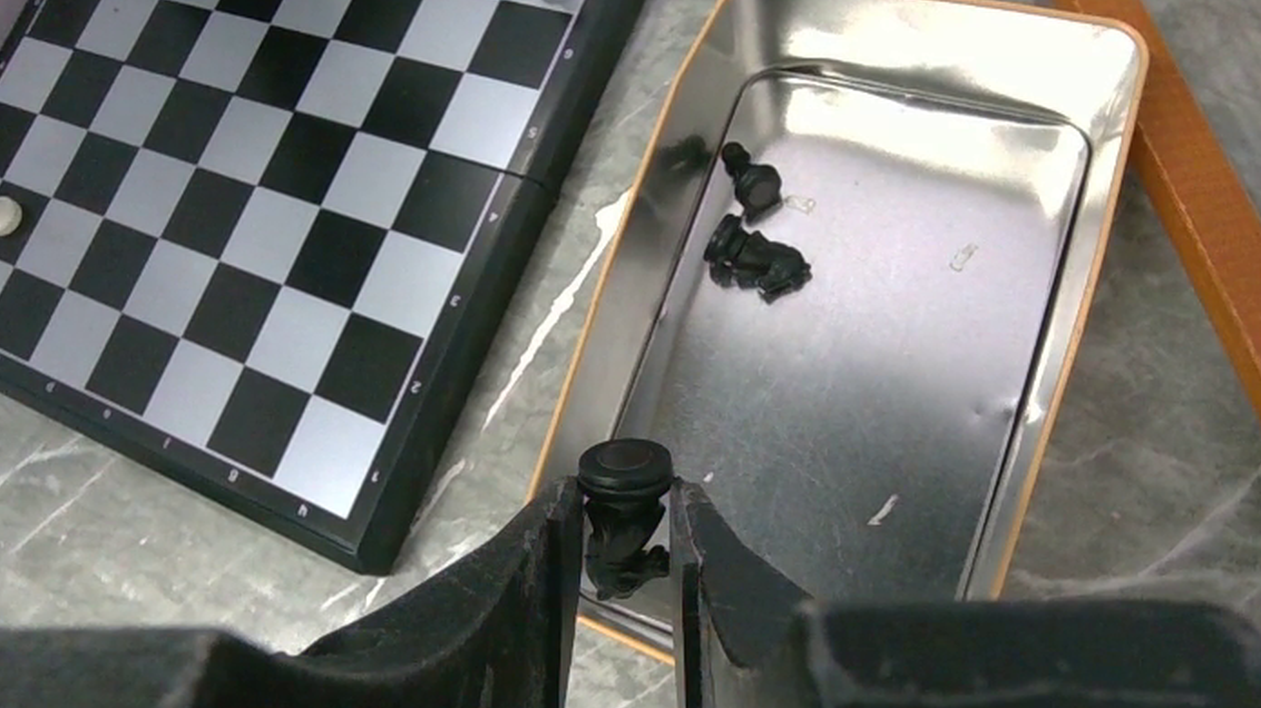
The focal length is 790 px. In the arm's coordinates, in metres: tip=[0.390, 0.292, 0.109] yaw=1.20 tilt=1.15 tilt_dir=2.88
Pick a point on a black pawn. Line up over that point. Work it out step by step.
Black pawn: pixel (757, 178)
Spot straight below the gripper: (626, 499)
Error right in the picture ≈ 0.019 m
Error up in the picture ≈ 0.114 m
Picture right, in the arm's axes = (cos(yaw), sin(yaw)) = (cos(1.20), sin(1.20)) = (0.362, 0.932)
Picture up, in the arm's axes = (-sin(yaw), cos(yaw)) = (-0.932, 0.362)
Move = error right · picture right + error up · picture up = 0.019 · (0.362, 0.932) + 0.114 · (-0.932, 0.362) = (-0.099, 0.059) m
Goal = tip + move = (0.390, 0.292) + (-0.099, 0.059) = (0.291, 0.351) m
Length of the move = √((-0.099)² + 0.059²) = 0.115 m
Lined up before the move (within 0.02 m)? 0.115 ≥ 0.02, so no
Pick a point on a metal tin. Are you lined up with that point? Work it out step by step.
Metal tin: pixel (848, 403)
Spot straight below the gripper: (626, 499)
Error right in the picture ≈ 0.043 m
Error up in the picture ≈ 0.041 m
Picture right, in the arm's axes = (cos(yaw), sin(yaw)) = (cos(1.20), sin(1.20)) = (0.362, 0.932)
Picture up, in the arm's axes = (-sin(yaw), cos(yaw)) = (-0.932, 0.362)
Move = error right · picture right + error up · picture up = 0.043 · (0.362, 0.932) + 0.041 · (-0.932, 0.362) = (-0.023, 0.055) m
Goal = tip + move = (0.390, 0.292) + (-0.023, 0.055) = (0.367, 0.347) m
Length of the move = √((-0.023)² + 0.055²) = 0.060 m
Lined up (within 0.02 m)? 0.060 ≥ 0.02, so no
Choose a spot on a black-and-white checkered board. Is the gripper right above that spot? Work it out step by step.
Black-and-white checkered board: pixel (276, 140)
Spot straight below the gripper: (626, 499)
Error right in the picture ≈ -0.161 m
Error up in the picture ≈ 0.153 m
Picture right, in the arm's axes = (cos(yaw), sin(yaw)) = (cos(1.20), sin(1.20)) = (0.362, 0.932)
Picture up, in the arm's axes = (-sin(yaw), cos(yaw)) = (-0.932, 0.362)
Move = error right · picture right + error up · picture up = -0.161 · (0.362, 0.932) + 0.153 · (-0.932, 0.362) = (-0.201, -0.095) m
Goal = tip + move = (0.390, 0.292) + (-0.201, -0.095) = (0.189, 0.197) m
Length of the move = √((-0.201)² + (-0.095)²) = 0.222 m
Lined up (within 0.02 m)? 0.222 ≥ 0.02, so no
